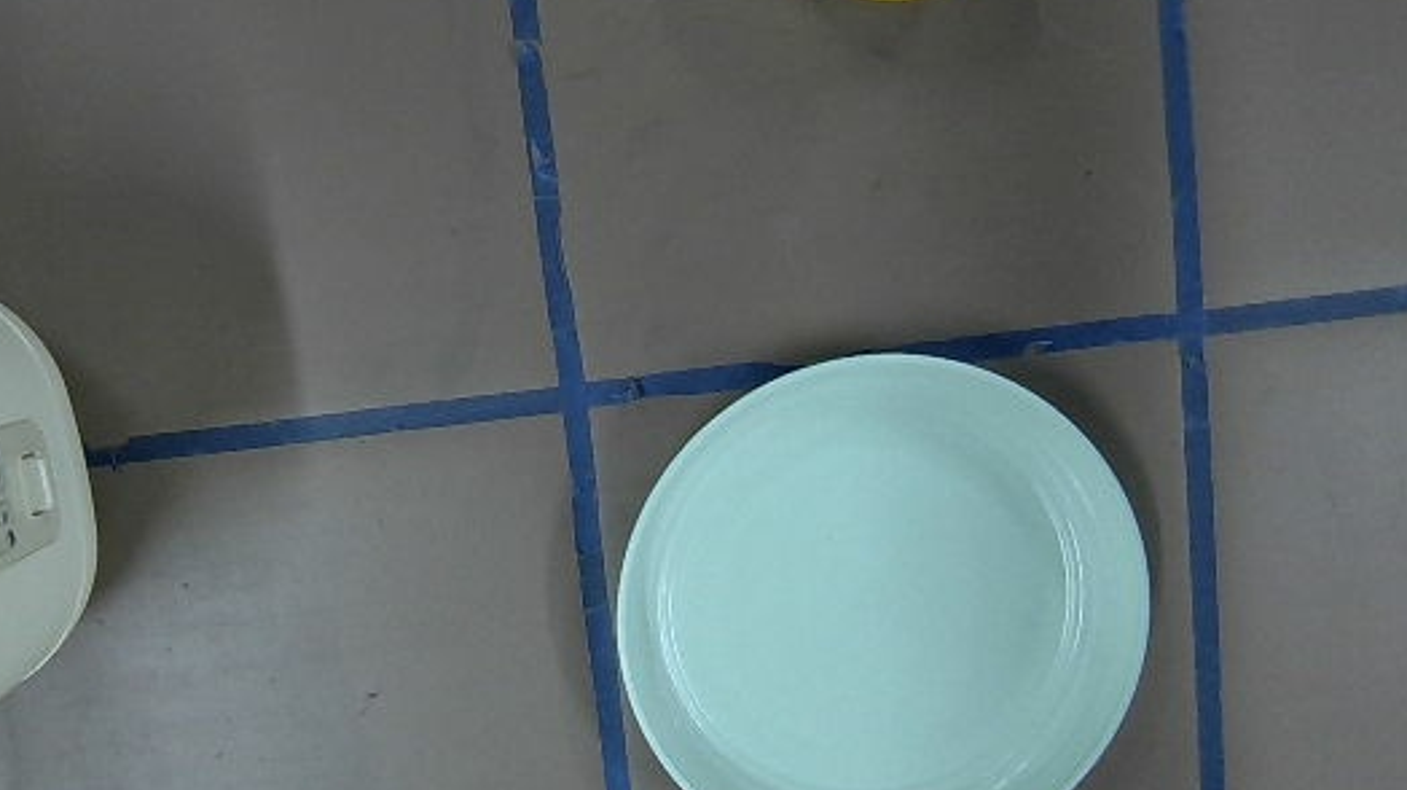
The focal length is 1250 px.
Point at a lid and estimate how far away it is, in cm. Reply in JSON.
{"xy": [884, 595], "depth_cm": 49.1}
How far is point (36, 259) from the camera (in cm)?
48.4
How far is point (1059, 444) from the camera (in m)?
0.47
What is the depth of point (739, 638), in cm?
49.2
